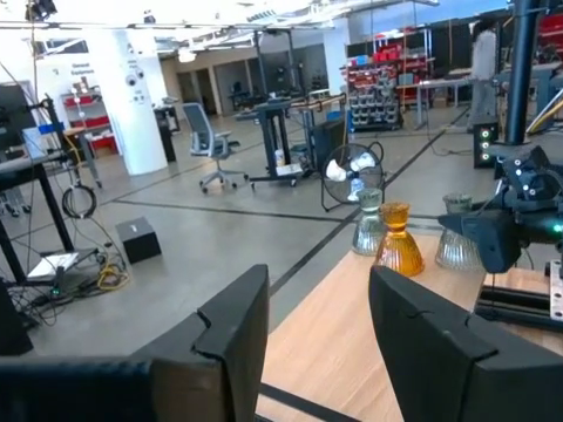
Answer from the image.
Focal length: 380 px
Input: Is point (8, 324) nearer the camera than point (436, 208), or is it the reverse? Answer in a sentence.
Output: Comparing point (8, 324) and point (436, 208), the smaller distance from the camera belongs to point (8, 324).
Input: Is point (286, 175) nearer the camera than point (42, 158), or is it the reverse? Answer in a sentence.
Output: Comparing point (286, 175) and point (42, 158), the smaller distance from the camera belongs to point (42, 158).
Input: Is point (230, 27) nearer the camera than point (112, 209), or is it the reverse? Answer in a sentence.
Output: Comparing point (230, 27) and point (112, 209), the smaller distance from the camera belongs to point (112, 209).
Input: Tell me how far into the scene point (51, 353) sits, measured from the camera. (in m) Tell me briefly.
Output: The camera depth at point (51, 353) is 2.21 metres.
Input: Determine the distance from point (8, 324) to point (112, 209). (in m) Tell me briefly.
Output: The distance separating point (8, 324) and point (112, 209) is roughly 2.71 metres.
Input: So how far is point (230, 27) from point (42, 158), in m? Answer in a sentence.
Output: The actual distance between point (230, 27) and point (42, 158) is close to 4.07 metres.
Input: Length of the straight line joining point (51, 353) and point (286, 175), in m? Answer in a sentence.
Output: In the real scene, point (51, 353) and point (286, 175) are separated by 2.98 metres, point to point.
